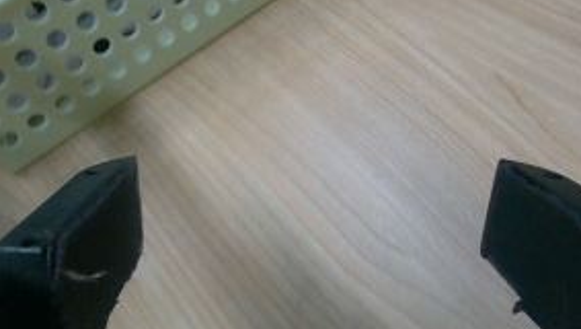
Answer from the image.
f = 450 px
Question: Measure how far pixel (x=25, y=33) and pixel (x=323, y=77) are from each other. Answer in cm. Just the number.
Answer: 13.5

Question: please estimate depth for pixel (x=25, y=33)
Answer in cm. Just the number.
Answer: 17.4

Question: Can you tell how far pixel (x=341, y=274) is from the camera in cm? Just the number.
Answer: 17.4

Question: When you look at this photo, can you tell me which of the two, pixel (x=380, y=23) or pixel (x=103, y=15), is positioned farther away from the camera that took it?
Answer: pixel (x=380, y=23)

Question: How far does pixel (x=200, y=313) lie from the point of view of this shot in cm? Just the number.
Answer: 17.2

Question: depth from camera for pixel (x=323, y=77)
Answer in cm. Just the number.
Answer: 22.7

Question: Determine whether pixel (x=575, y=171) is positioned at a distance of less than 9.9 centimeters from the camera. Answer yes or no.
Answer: no

